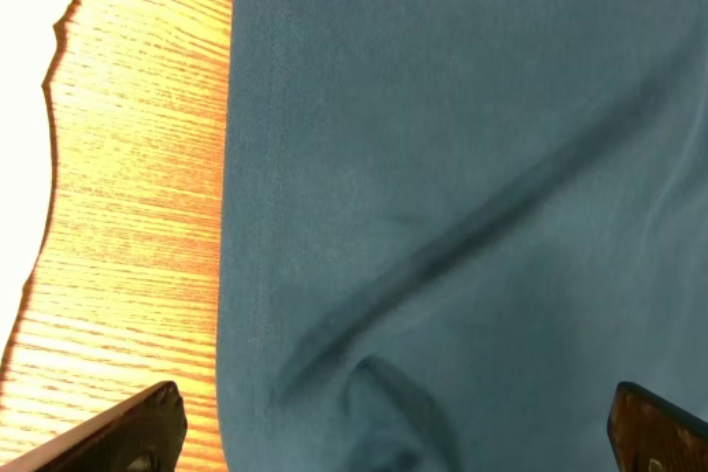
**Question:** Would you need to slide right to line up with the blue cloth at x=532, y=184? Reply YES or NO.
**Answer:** YES

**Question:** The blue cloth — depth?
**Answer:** 22.6 centimeters

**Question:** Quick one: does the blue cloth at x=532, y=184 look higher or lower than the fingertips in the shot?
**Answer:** higher

